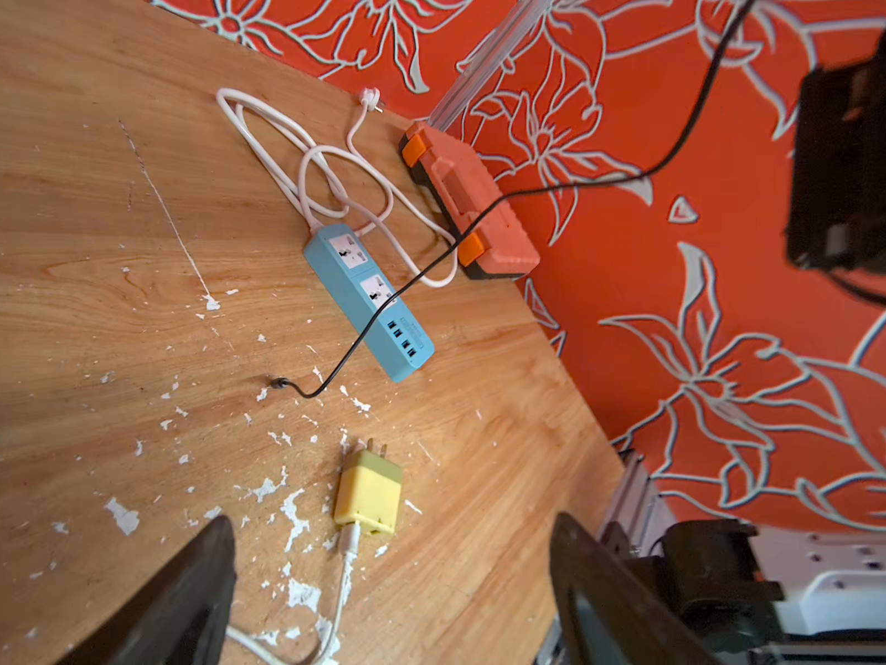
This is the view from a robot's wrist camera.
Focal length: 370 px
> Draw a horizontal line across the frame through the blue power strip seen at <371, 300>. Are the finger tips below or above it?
below
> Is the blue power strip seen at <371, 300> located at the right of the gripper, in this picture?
no
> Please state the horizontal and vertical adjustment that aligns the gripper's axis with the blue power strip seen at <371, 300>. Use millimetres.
left: 17; down: 55
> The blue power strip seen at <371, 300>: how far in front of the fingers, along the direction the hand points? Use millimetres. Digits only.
262
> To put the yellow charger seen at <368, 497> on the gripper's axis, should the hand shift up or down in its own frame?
down
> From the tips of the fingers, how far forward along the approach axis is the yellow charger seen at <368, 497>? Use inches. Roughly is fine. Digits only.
5
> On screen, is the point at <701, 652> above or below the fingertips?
below
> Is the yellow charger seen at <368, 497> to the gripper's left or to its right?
left
